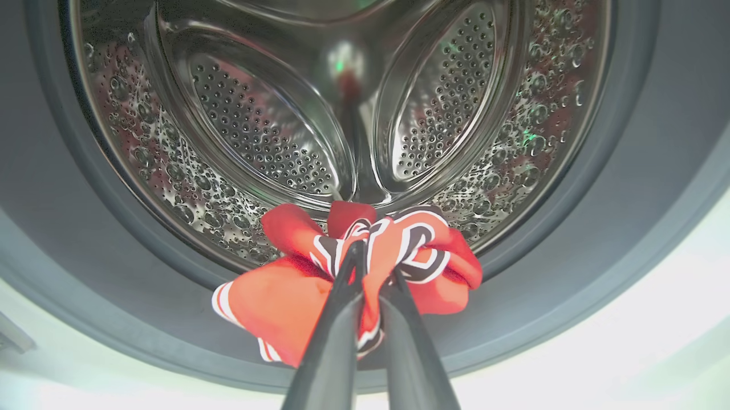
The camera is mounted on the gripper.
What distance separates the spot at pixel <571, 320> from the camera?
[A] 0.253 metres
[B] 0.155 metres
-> B
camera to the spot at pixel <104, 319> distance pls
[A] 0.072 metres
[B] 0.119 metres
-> B
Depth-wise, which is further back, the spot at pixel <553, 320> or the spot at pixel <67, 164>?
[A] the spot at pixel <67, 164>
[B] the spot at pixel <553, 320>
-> B
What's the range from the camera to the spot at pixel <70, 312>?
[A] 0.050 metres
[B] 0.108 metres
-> B
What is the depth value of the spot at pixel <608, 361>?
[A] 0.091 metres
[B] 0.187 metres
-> B
